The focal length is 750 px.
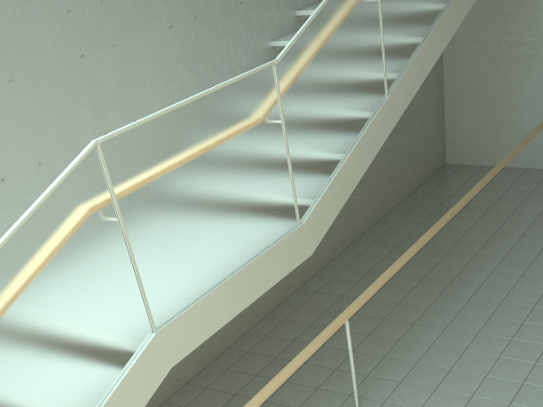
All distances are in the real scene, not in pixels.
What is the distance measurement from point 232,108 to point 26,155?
159cm

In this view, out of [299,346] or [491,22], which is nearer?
[299,346]

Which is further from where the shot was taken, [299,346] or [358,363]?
[299,346]

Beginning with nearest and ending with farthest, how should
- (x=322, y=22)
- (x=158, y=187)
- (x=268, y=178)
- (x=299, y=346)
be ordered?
(x=158, y=187)
(x=268, y=178)
(x=322, y=22)
(x=299, y=346)

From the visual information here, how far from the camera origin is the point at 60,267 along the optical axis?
368cm

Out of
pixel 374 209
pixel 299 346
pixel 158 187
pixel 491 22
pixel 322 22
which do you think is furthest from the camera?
pixel 491 22

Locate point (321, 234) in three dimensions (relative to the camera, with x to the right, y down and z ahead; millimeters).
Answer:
(353, 213, 5563)

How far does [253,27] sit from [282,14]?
18.9 inches

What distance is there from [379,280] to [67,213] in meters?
3.08

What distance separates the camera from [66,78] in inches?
226

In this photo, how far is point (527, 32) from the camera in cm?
1017

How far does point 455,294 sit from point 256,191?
3392mm

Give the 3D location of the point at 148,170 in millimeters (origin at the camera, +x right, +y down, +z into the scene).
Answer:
(-617, -142, 4155)

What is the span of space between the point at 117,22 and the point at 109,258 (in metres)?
2.65

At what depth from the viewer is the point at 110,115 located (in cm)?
607

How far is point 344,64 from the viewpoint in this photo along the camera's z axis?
18.8ft

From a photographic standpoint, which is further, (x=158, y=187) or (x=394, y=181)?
(x=394, y=181)

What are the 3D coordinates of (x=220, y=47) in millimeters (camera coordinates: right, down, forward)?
(-401, -1215, 7084)

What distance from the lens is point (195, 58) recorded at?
6.83 metres

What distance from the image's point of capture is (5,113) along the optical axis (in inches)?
210

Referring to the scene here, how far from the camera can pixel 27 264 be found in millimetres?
3537

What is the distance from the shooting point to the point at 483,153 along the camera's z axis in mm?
10969

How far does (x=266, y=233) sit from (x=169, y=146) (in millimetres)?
1005
